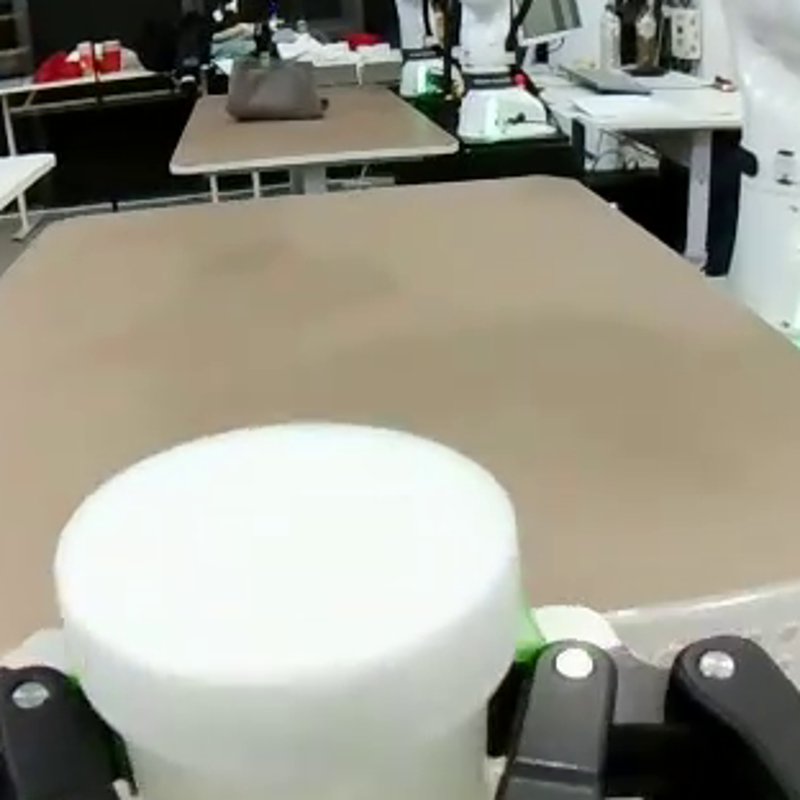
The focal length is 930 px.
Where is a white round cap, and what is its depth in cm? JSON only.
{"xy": [288, 598], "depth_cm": 9.4}
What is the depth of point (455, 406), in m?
0.509
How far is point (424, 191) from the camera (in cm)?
101.1
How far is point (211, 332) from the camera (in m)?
0.645
